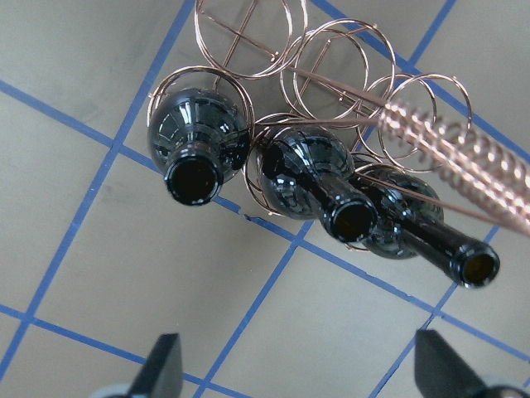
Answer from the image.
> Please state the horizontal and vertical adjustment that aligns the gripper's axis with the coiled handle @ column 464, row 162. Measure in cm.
right by 11.0 centimetres, up by 7.4 centimetres
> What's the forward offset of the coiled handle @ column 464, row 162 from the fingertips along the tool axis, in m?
roughly 0.083 metres
